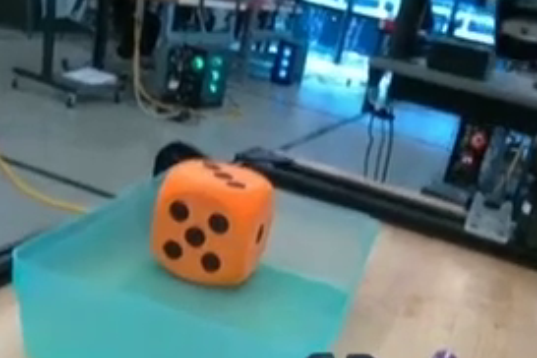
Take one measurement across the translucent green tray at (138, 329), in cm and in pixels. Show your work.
True size ≈ 22.0 cm
Edges: (40, 234), (340, 340)
Size in pixels = √((340 − 40)² + (340 − 234)²) = 318 px
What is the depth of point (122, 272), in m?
0.486
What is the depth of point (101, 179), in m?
3.086
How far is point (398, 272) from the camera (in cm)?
61.4
